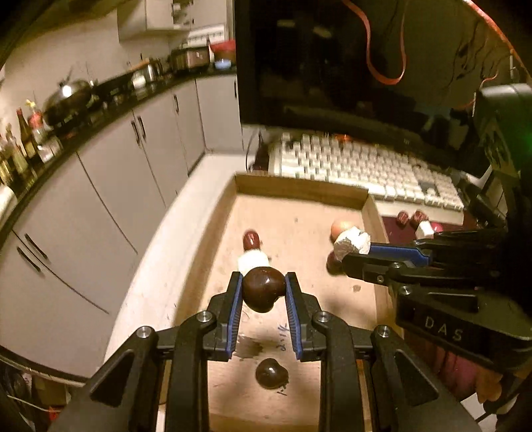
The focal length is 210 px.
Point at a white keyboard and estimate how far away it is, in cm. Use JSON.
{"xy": [398, 180], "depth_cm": 31.8}
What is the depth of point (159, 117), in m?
0.96
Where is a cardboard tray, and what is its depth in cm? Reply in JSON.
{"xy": [292, 213], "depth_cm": 28.1}
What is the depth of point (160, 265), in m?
1.01
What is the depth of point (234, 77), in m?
1.20
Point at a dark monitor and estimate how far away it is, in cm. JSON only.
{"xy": [305, 65], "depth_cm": 26.5}
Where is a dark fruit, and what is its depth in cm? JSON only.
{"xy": [263, 284], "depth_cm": 10.9}
